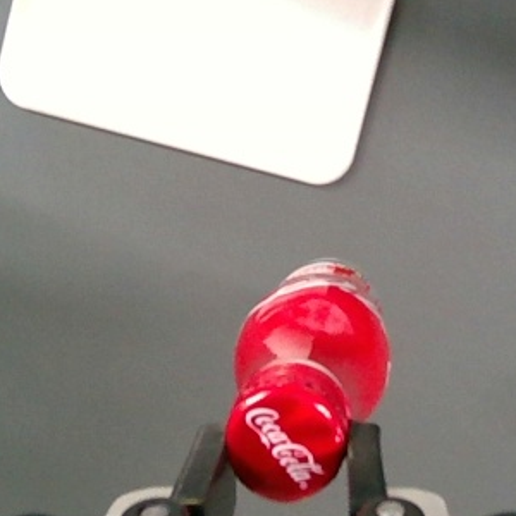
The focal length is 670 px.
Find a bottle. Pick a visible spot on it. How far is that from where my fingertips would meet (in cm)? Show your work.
Where the fingertips would meet: pixel (280, 461), depth ≈ 15.5 cm
Bottle: pixel (312, 365), depth ≈ 14.2 cm
Forward = object depth - fingertip depth = 14.2 - 15.5 = -1.3 cm
Right of the fingertips ≈ 0.8 cm
Down from the fingertips ≈ -2.5 cm
Total distance = √(forward² + right² + down²) = √((-1.3)² + 0.8² + (-2.5)²) = 2.9 cm
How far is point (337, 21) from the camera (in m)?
0.594
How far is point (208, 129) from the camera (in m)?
0.617
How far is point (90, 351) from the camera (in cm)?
63.8
